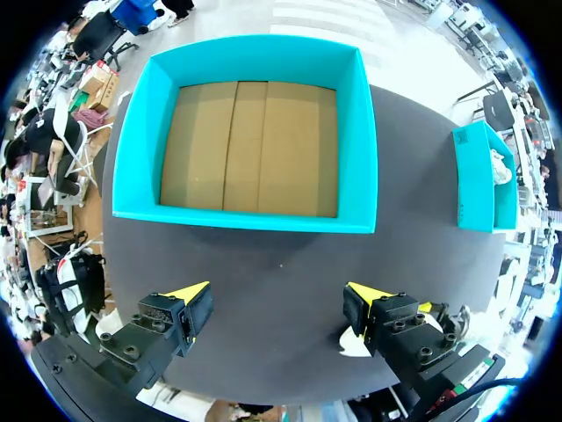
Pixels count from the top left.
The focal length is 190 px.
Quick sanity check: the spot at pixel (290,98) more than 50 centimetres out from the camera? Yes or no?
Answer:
No
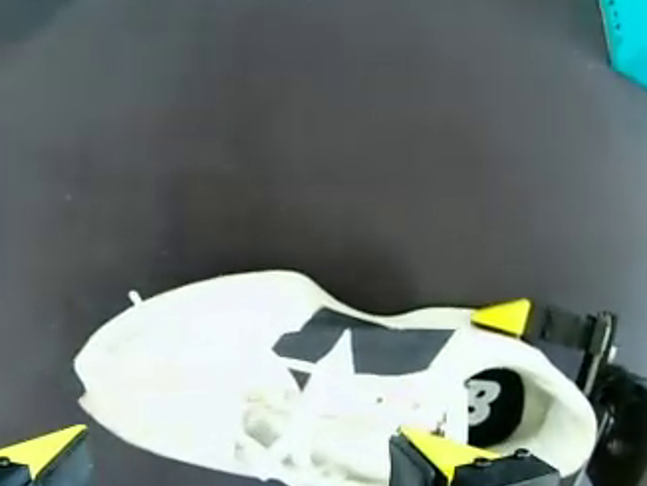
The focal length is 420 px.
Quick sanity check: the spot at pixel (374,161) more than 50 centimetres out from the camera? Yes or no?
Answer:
No
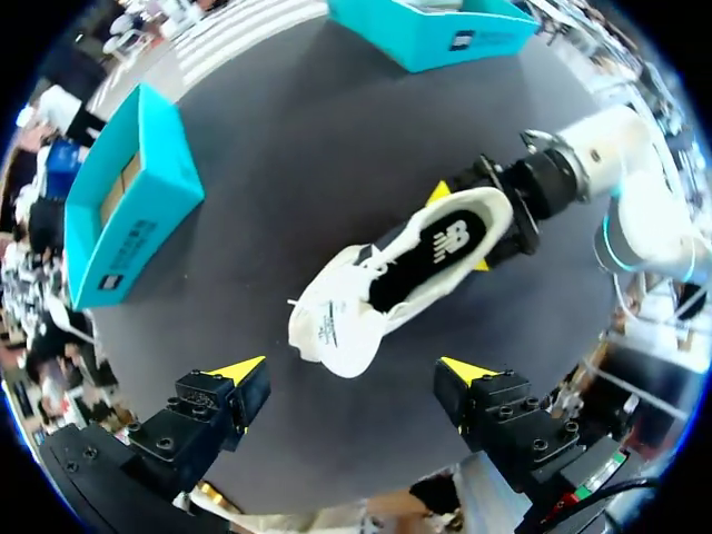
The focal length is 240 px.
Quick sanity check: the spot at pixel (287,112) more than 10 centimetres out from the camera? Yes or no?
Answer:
Yes
